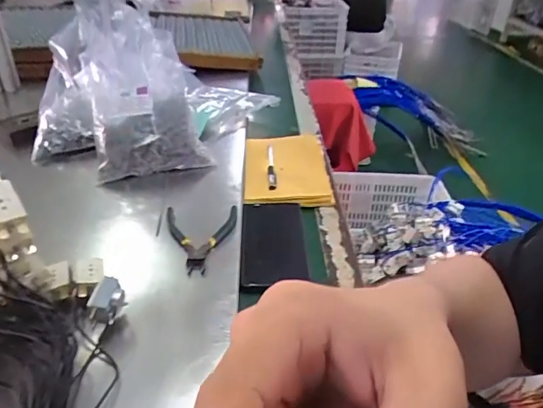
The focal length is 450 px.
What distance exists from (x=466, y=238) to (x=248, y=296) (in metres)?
0.830

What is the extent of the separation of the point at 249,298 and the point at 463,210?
0.909 metres

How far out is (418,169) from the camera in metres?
2.568

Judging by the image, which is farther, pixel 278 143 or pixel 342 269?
pixel 278 143

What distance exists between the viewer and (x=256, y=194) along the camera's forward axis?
66.2 centimetres

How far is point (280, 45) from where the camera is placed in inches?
59.78

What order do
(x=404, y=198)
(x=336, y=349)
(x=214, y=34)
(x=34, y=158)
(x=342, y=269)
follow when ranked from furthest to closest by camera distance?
(x=404, y=198), (x=214, y=34), (x=34, y=158), (x=342, y=269), (x=336, y=349)

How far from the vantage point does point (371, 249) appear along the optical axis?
46.85 inches

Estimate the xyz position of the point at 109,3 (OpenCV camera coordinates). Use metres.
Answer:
(-0.314, -0.390, 0.874)

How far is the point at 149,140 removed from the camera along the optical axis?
666mm

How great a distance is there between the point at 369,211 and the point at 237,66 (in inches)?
36.84

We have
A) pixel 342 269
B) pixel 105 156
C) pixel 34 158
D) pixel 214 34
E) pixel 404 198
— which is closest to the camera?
pixel 342 269

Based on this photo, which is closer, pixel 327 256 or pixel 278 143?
pixel 327 256

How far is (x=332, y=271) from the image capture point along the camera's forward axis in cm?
53.5

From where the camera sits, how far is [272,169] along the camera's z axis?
712 mm

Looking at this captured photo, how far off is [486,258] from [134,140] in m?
0.495

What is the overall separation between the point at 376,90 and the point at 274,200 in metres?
2.158

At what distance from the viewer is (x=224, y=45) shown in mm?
1361

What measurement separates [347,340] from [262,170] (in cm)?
59.0

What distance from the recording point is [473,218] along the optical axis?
1219 mm

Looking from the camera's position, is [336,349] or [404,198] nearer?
[336,349]

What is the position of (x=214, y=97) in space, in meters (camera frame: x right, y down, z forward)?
(-0.122, -0.228, 0.963)

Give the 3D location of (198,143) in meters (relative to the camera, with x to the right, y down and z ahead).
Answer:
(-0.113, -0.094, 0.699)
